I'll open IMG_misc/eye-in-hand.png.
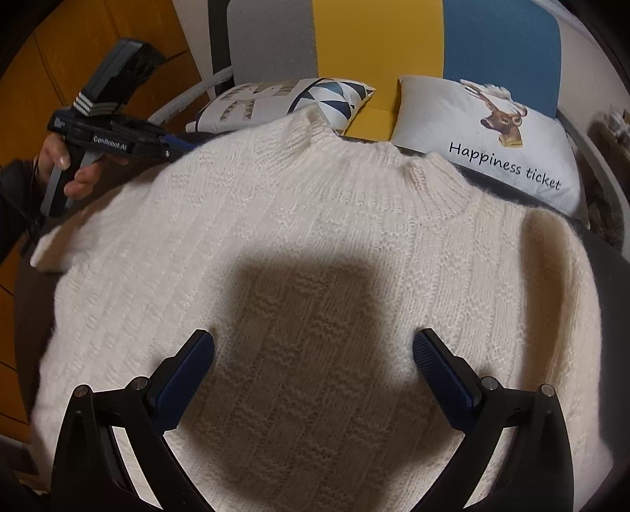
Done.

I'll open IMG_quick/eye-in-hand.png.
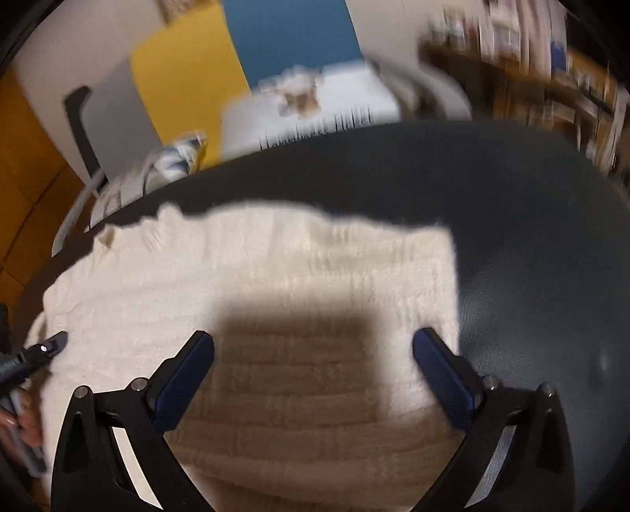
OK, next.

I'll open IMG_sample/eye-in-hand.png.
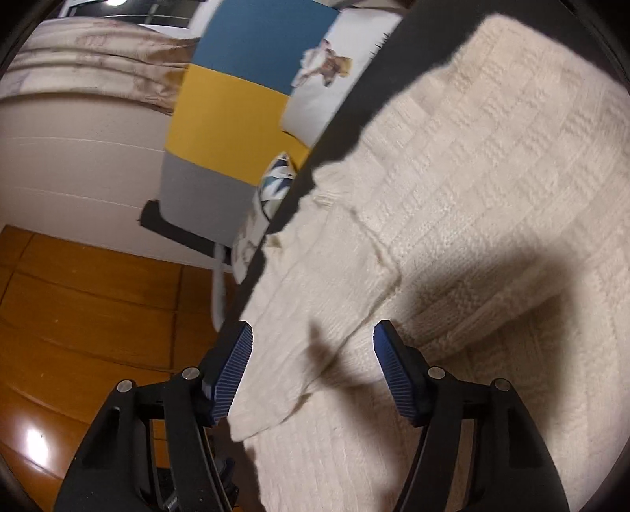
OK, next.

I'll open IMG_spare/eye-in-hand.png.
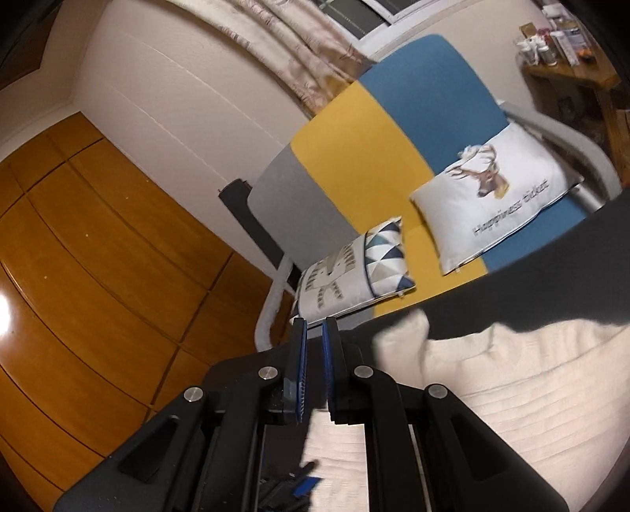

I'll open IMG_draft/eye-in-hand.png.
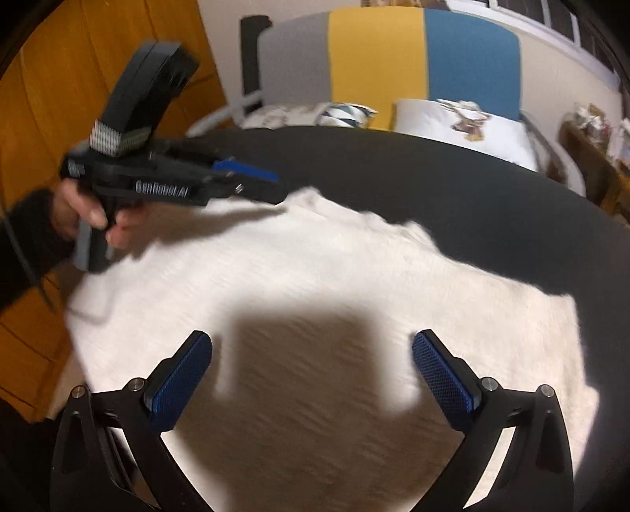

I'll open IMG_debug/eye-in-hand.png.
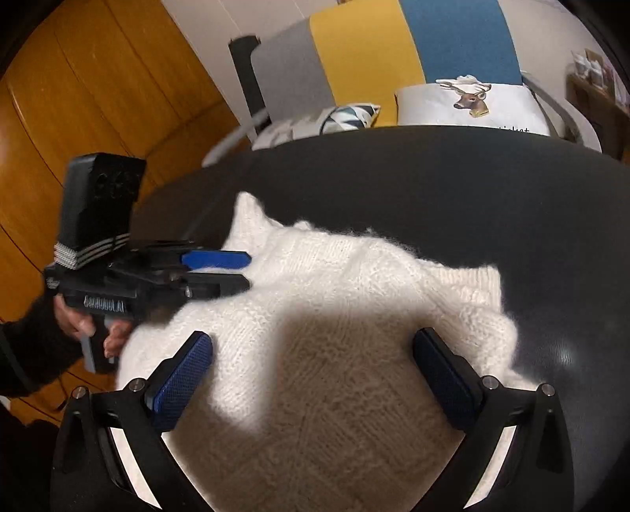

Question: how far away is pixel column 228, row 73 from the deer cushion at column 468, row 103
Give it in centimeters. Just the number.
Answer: 140.0

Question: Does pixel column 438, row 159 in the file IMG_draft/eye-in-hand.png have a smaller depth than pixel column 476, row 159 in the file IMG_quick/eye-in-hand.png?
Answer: No

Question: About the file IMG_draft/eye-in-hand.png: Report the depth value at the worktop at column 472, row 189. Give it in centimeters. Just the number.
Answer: 23.7

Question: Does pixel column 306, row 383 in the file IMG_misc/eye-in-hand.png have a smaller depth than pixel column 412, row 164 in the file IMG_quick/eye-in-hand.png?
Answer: Yes

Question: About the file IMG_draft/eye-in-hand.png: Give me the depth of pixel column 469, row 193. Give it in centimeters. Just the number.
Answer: 23.3

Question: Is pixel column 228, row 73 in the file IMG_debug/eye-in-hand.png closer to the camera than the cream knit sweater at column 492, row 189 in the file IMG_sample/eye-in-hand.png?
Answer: No

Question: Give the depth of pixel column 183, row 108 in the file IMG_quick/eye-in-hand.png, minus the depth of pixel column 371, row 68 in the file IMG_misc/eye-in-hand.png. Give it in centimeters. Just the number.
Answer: 15.7

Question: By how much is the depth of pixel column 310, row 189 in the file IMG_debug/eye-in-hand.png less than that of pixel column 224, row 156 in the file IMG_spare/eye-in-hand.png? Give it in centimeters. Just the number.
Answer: 89.4

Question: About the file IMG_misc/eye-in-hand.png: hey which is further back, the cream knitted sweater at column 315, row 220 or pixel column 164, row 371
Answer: cream knitted sweater at column 315, row 220

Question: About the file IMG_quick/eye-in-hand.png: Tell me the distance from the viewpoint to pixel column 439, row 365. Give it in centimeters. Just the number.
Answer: 7.8

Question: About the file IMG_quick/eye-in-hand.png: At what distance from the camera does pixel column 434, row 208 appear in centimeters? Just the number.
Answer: 15.2

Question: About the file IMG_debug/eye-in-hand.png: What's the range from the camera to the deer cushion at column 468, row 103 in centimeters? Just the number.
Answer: 44.2

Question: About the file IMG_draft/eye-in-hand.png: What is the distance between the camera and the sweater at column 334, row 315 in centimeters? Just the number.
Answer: 12.9

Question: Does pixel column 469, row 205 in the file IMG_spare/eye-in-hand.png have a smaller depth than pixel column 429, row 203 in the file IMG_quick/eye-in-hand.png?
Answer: No

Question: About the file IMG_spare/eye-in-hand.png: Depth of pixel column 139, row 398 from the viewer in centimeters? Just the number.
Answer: 79.2

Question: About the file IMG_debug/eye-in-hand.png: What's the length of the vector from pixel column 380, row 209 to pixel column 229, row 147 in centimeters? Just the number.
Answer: 91.3

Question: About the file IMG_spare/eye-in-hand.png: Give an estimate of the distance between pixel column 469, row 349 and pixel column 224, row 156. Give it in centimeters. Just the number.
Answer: 131.9

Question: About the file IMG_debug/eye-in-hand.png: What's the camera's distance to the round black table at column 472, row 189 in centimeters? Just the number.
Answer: 17.1

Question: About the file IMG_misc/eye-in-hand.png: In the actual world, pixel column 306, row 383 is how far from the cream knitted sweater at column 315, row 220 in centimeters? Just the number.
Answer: 9.3

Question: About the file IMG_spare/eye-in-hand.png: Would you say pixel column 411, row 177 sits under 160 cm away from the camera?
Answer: Yes

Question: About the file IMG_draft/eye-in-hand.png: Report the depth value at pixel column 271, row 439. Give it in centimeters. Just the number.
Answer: 9.0

